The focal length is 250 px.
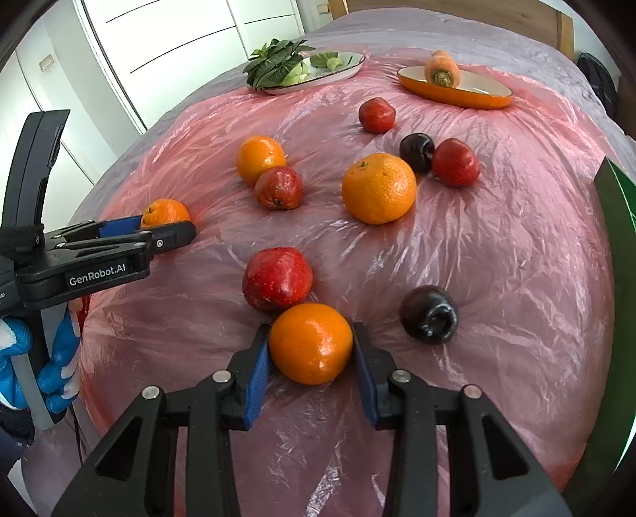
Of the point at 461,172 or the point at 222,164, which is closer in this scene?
the point at 461,172

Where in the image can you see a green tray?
[620, 302]

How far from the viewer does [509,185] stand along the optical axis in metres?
0.12

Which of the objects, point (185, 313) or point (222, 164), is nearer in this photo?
point (185, 313)

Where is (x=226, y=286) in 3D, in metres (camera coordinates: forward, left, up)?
(0.131, 0.046, -0.011)

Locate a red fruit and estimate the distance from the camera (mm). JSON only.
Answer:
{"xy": [277, 278], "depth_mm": 108}

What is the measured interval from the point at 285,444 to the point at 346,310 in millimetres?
66

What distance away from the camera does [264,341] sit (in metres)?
0.10

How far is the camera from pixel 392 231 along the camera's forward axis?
0.418 ft

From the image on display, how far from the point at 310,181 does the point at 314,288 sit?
0.08 m

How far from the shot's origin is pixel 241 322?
4.63 inches

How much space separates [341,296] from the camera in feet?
0.38

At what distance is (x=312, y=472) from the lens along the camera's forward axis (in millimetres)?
72

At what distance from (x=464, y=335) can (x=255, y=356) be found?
8.7 centimetres

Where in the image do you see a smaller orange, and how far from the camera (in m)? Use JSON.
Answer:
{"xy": [311, 342], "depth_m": 0.092}

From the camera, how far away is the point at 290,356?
93 millimetres

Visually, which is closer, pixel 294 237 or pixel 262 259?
pixel 262 259

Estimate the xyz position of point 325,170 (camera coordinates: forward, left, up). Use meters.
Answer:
(0.168, -0.011, 0.069)

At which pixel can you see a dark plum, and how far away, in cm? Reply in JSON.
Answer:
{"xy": [428, 314], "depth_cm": 8.8}

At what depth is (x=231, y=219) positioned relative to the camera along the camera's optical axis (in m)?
0.16

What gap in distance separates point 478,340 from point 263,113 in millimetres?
282
